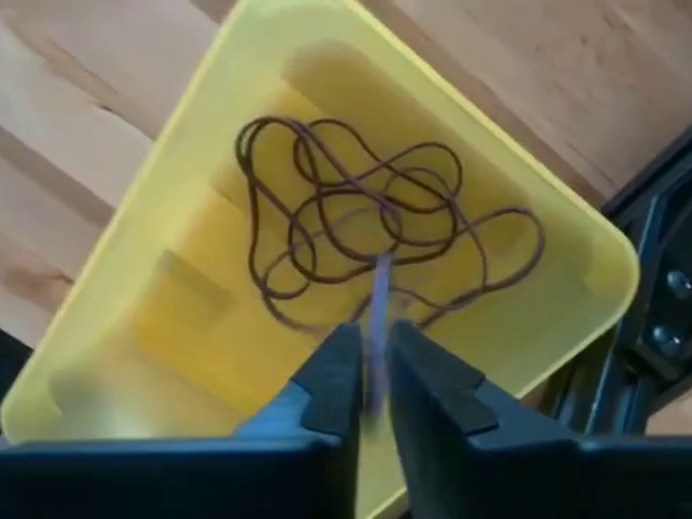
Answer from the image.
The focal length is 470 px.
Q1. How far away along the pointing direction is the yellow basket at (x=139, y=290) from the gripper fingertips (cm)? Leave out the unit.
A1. 9.9

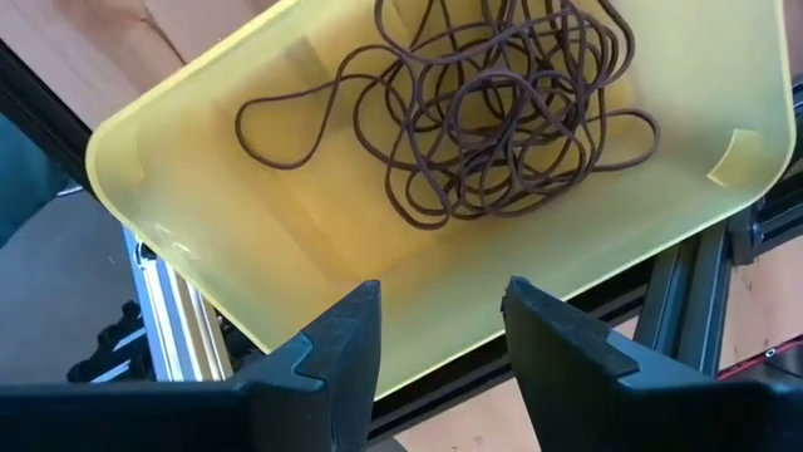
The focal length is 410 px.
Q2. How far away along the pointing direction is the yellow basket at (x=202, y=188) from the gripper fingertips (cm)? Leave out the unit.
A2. 5.4

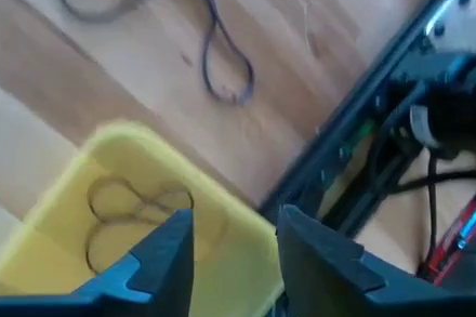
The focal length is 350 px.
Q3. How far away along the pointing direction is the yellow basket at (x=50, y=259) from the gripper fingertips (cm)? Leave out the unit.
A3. 7.8

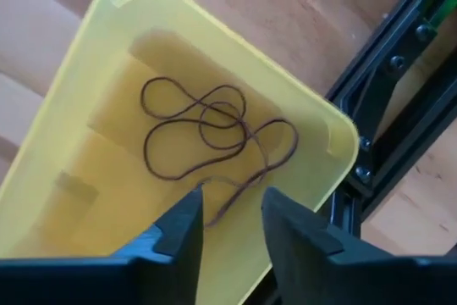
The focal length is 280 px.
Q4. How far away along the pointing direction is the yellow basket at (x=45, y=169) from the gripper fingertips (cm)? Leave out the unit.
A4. 6.5

